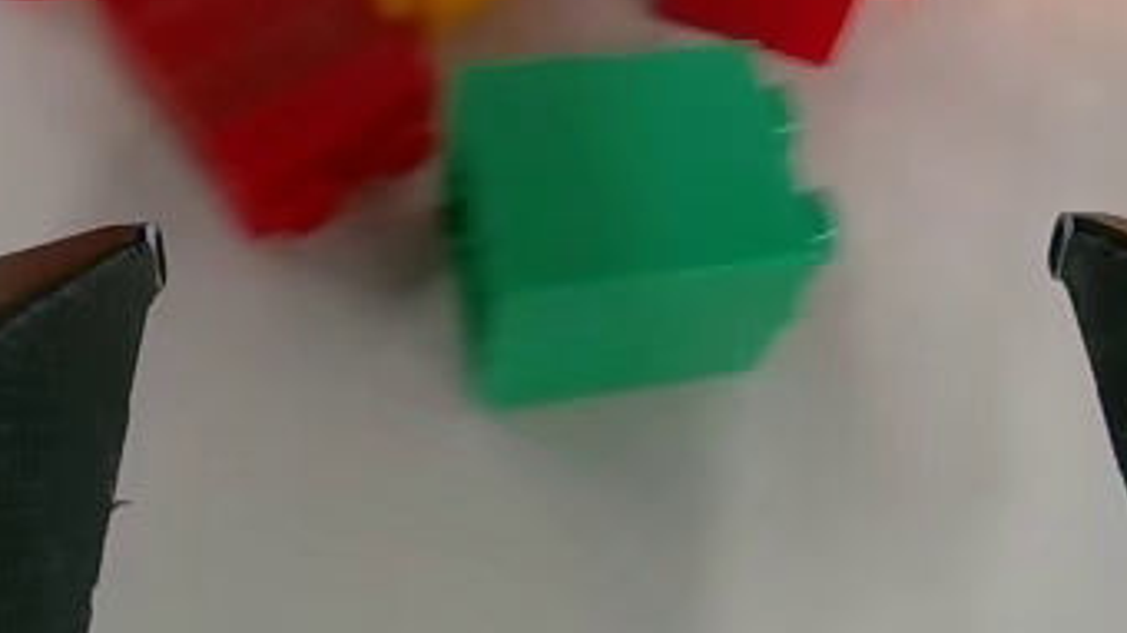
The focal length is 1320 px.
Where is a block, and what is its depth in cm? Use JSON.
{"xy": [628, 217], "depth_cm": 14.3}
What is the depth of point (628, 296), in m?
0.14
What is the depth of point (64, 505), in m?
0.08
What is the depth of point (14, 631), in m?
0.07
